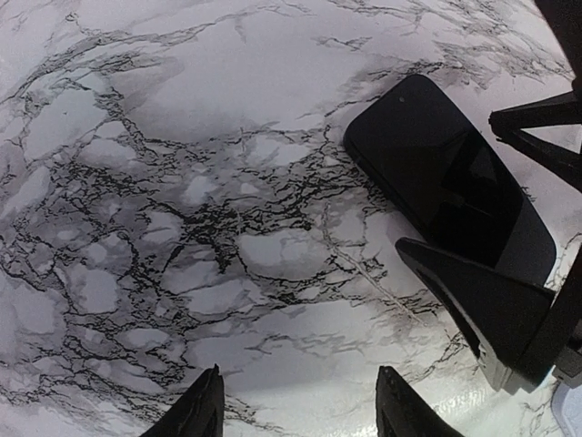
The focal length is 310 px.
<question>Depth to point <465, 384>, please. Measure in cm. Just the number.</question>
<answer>13</answer>
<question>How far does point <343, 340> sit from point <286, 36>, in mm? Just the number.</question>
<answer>165</answer>
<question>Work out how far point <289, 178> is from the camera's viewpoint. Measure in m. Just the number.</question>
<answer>0.14</answer>
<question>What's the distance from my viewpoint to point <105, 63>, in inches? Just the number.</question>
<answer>6</answer>
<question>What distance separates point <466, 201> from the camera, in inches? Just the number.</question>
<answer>6</answer>
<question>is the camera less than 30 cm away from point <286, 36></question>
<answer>yes</answer>
